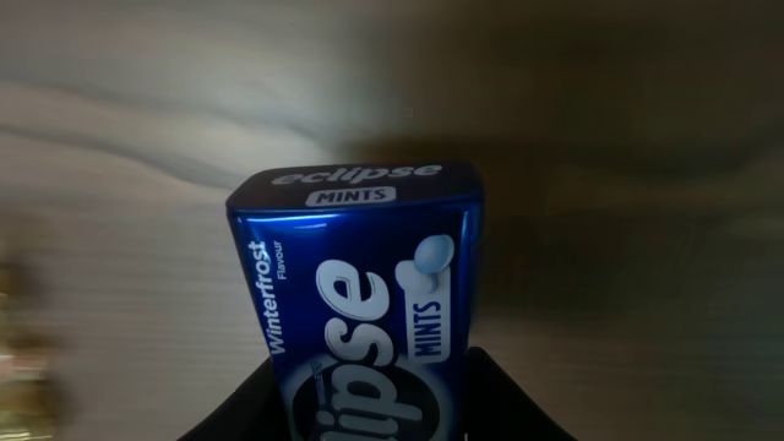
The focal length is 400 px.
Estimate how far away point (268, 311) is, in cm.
6.2
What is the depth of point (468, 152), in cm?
10.8
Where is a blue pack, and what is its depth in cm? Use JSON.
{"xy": [358, 233], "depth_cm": 5.6}
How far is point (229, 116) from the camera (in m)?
0.107
